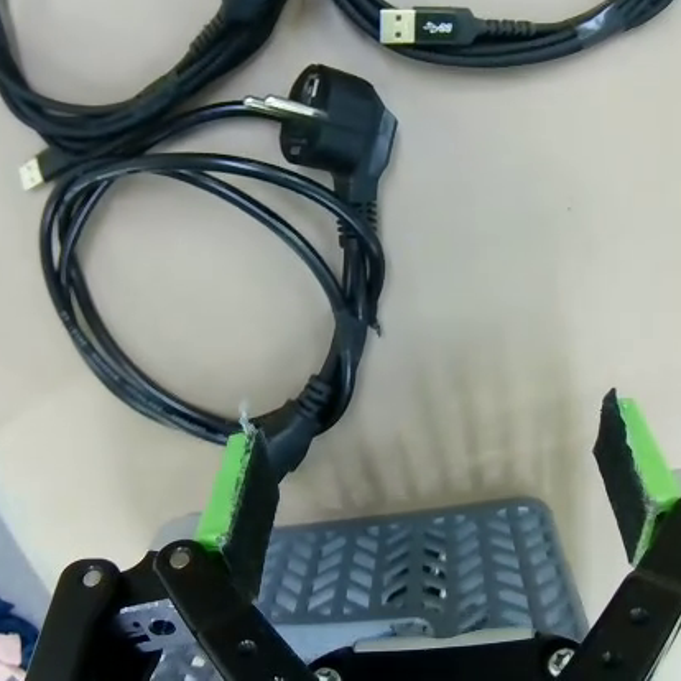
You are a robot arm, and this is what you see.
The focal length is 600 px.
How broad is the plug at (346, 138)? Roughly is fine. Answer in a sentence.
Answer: The width of the plug at (346, 138) is 4 centimetres.
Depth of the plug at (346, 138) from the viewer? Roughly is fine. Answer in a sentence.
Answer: The range from the camera to the plug at (346, 138) is 20 centimetres.
